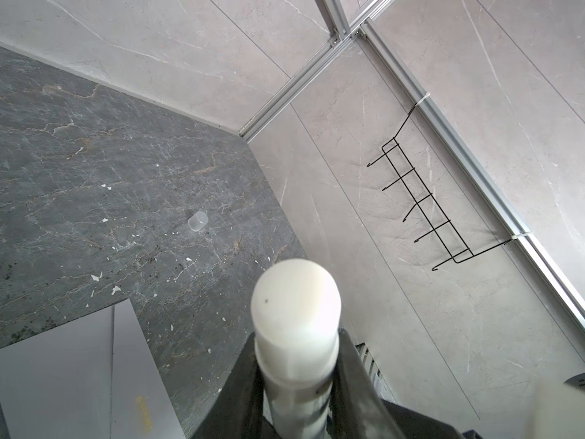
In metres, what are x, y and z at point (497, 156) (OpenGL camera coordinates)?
(0.486, 0.139, -0.559)

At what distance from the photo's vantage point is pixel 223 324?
392mm

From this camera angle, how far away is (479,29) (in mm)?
554

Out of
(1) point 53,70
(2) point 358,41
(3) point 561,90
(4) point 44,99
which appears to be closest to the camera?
(4) point 44,99

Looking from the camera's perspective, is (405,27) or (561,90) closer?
(561,90)

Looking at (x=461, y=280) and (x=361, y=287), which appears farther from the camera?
(x=361, y=287)

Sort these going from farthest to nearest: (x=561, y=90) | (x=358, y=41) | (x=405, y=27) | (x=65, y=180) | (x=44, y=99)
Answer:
1. (x=358, y=41)
2. (x=405, y=27)
3. (x=561, y=90)
4. (x=44, y=99)
5. (x=65, y=180)

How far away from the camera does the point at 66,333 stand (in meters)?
0.249

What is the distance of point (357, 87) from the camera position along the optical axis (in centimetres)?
69.1

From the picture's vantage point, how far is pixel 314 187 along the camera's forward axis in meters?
0.771

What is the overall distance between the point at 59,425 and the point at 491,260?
30.16 inches

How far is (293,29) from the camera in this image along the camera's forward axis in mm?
593

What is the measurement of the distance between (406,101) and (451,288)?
0.469 meters

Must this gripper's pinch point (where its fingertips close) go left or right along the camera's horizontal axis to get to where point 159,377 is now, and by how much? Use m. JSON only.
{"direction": "left", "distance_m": 0.151}

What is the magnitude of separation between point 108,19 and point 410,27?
0.675 m

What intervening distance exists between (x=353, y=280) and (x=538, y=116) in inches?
22.52

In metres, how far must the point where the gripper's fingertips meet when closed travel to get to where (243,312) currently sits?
0.364

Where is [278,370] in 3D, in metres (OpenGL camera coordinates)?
(-0.004, -0.037, -0.066)

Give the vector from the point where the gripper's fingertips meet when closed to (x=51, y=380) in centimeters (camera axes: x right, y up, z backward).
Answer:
(-21.2, -8.5, -13.0)

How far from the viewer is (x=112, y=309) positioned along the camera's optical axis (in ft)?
0.941

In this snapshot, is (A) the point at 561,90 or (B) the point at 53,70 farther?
(A) the point at 561,90

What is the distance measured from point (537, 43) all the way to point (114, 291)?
0.898 meters

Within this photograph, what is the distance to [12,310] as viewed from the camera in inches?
9.02

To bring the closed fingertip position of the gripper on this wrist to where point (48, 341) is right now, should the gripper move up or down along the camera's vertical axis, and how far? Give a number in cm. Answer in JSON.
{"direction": "down", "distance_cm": 5.8}

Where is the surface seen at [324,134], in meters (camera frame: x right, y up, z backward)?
(0.099, 0.248, -0.745)

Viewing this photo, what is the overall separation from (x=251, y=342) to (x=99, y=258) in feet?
0.994

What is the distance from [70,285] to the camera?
0.269 m
